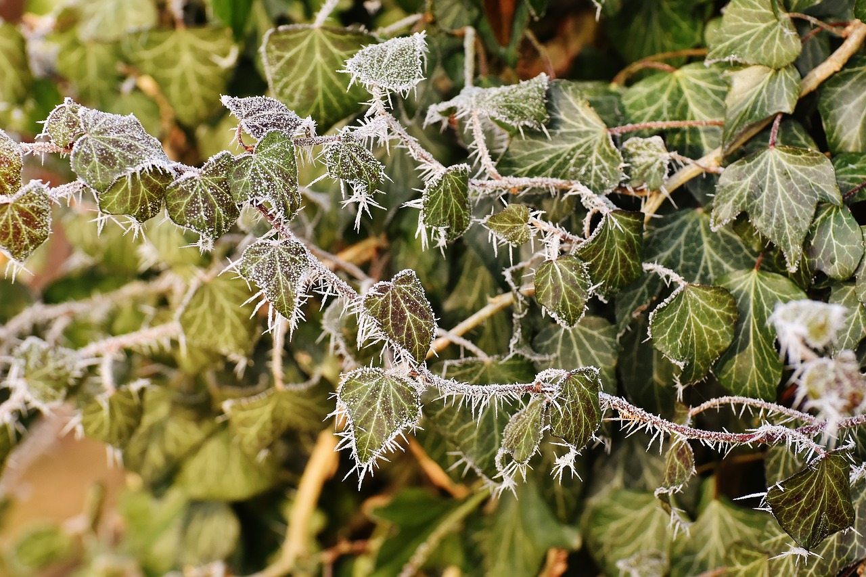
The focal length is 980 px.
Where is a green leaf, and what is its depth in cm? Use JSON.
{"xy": [778, 195], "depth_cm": 32.3}
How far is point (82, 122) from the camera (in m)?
0.29
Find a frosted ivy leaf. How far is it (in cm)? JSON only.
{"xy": [500, 104], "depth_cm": 33.7}
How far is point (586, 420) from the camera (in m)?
0.30
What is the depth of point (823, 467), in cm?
30.4
